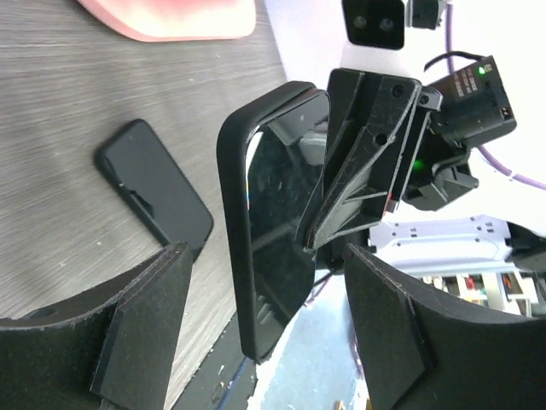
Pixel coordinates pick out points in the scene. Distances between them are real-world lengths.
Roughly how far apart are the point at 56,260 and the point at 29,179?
61 mm

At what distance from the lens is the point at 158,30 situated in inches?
13.59

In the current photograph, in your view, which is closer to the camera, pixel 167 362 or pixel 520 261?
pixel 167 362

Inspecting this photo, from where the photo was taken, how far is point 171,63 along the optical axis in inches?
15.70

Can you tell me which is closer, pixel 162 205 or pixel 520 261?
pixel 162 205

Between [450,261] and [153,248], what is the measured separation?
419 millimetres

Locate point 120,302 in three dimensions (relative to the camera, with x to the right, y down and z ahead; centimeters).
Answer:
(-3.7, 2.3, 8.0)

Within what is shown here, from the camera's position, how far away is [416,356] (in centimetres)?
7.4

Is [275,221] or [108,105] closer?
[275,221]

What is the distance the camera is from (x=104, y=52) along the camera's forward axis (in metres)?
0.313

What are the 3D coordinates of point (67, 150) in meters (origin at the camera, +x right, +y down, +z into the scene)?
(-0.165, -0.045, 0.266)

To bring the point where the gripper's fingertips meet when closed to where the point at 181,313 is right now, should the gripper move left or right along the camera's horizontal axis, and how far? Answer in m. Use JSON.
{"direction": "left", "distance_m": 0.033}

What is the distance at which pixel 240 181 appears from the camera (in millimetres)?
129

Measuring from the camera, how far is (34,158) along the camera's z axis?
242mm

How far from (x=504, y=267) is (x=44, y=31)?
0.602m

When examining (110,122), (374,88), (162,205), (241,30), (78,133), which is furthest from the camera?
(241,30)

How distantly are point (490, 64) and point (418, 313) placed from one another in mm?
257

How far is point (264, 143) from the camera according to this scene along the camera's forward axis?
0.133 m

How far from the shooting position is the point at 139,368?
0.089 metres

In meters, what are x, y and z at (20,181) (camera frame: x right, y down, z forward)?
(-0.177, -0.018, 0.231)

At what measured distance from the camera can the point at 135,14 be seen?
31.9cm

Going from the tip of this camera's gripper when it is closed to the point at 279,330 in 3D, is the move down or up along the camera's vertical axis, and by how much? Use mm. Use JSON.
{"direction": "down", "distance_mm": 59}

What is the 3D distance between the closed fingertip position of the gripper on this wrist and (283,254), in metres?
0.033

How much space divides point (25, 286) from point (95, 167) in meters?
0.108

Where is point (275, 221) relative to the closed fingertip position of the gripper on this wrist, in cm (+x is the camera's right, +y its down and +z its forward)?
(0.4, -1.1, 1.3)

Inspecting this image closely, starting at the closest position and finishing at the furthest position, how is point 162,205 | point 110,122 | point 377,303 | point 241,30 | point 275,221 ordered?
point 377,303 < point 275,221 < point 110,122 < point 162,205 < point 241,30

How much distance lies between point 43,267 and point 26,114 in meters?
0.112
